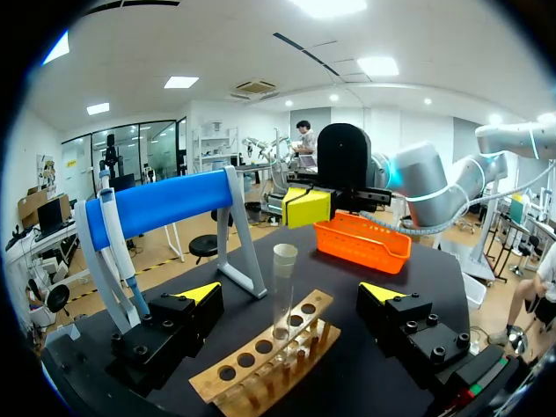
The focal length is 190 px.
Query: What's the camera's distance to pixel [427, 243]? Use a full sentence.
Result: Pixel [427, 243] lies at roughly 1.94 m from the camera.
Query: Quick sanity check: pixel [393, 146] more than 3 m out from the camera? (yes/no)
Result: yes
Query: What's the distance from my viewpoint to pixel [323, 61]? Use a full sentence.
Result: The image puts pixel [323, 61] at a depth of 2.26 m.
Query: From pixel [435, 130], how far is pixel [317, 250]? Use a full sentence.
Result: distance from pixel [435, 130] to pixel [317, 250] is roughly 5.21 m
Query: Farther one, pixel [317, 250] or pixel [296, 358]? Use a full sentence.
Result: Of pixel [317, 250] and pixel [296, 358], the camera is farther from pixel [317, 250].
